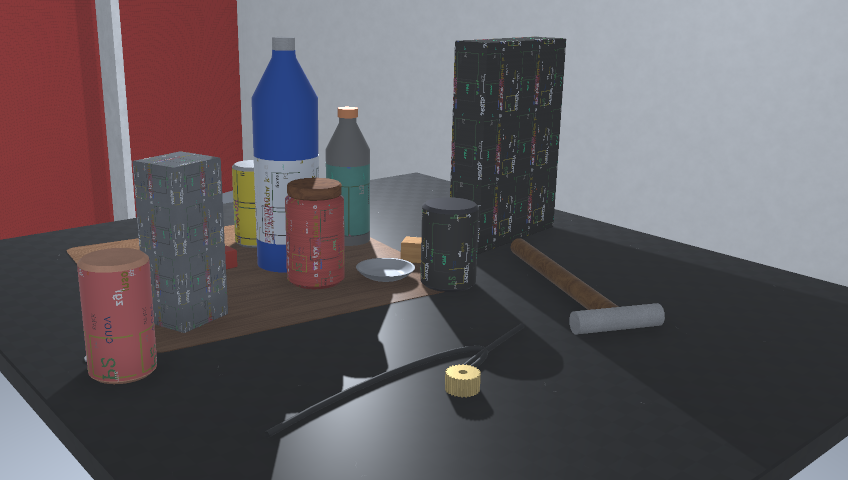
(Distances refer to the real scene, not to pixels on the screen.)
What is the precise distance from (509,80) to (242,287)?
1.584 feet

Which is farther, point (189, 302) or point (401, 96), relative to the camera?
point (401, 96)

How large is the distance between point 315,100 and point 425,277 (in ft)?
0.906

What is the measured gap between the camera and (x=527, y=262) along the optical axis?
119.4cm

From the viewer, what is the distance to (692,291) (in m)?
1.117

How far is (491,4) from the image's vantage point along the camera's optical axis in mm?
4452

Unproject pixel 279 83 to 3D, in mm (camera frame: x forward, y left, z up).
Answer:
(1088, 187, 203)

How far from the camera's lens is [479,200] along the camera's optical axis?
1.230m

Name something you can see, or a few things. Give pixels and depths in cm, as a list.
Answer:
- bottle (351, 174): 124.3 cm
- jar (314, 233): 106.2 cm

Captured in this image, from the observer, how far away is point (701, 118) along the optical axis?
407.2cm

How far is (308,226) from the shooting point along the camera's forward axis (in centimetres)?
105.9

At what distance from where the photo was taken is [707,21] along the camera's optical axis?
3952 millimetres

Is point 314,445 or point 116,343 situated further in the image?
point 116,343

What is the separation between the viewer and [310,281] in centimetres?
108.0

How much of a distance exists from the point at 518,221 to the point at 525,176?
71mm

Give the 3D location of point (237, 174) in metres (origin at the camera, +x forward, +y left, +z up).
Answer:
(1.224, 0.272, 0.095)

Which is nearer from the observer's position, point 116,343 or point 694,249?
point 116,343

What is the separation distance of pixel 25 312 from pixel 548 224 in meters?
0.794
